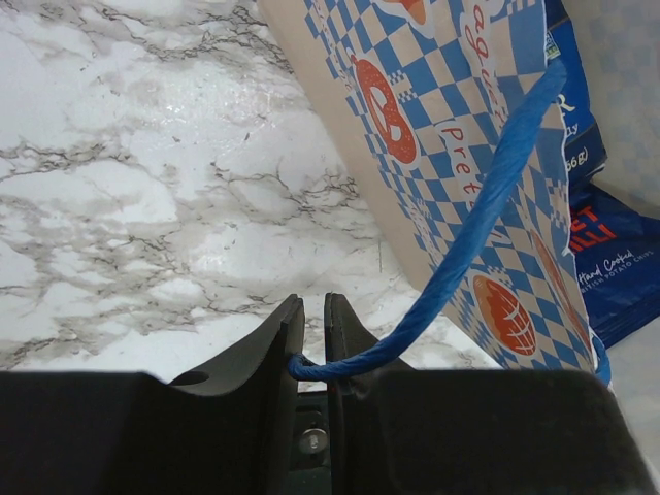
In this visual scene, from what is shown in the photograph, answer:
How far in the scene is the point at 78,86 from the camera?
11.73 inches

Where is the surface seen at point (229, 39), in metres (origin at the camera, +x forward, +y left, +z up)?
(0.307, 0.080, 0.163)

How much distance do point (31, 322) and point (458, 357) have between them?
39.6cm

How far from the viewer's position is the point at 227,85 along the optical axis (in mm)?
315

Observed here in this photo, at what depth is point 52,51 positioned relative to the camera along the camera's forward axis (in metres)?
0.290

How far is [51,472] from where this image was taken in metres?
0.028

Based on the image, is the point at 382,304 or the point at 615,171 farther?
the point at 382,304

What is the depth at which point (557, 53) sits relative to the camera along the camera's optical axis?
238 millimetres

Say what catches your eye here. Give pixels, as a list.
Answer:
- blue cord handle [494, 200]

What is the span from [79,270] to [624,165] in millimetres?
421

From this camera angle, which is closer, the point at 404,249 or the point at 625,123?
the point at 625,123

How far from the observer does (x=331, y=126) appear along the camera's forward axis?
325 millimetres

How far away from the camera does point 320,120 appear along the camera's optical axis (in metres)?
0.333

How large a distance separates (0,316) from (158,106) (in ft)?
0.715

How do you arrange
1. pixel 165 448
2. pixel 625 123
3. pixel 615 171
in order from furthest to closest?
pixel 615 171 > pixel 625 123 > pixel 165 448

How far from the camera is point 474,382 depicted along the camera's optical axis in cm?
3.3

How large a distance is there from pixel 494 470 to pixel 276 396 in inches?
2.35

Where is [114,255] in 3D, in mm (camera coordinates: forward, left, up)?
(334, 182, -2)
